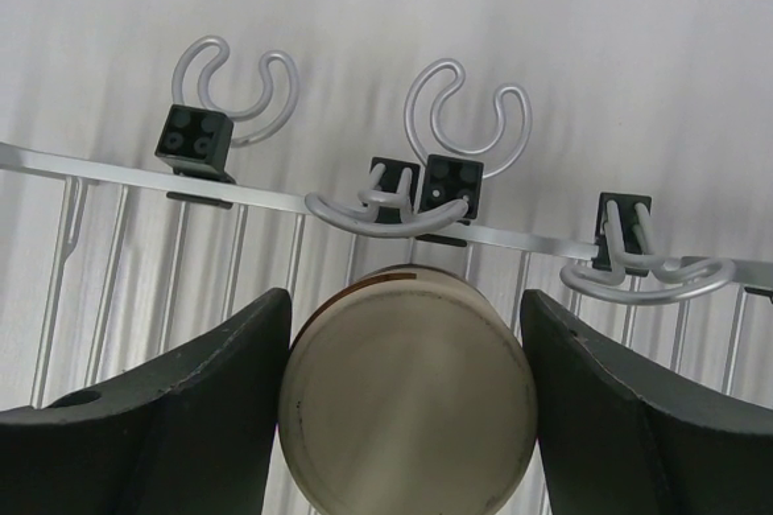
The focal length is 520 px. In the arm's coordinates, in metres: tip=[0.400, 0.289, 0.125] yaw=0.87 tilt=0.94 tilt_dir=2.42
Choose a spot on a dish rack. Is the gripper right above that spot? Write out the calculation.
Dish rack: pixel (391, 229)
Spot straight below the gripper: (409, 300)
Gap right in the image ≈ -0.005 m
Gap up in the image ≈ 0.020 m
Image right, in the arm's axes = (cos(yaw), sin(yaw)) = (cos(0.87), sin(0.87)) = (0.645, 0.764)
Image up, in the arm's axes = (-sin(yaw), cos(yaw)) = (-0.764, 0.645)
Move = gap right × image right + gap up × image up = -0.005 × (0.645, 0.764) + 0.020 × (-0.764, 0.645) = (-0.019, 0.009) m
Target = tip + move = (0.400, 0.289) + (-0.019, 0.009) = (0.381, 0.298) m
Length of the move = √((-0.019)² + 0.009²) = 0.021 m
Lined up (within 0.02 m)? 0.021 ≥ 0.02, so no
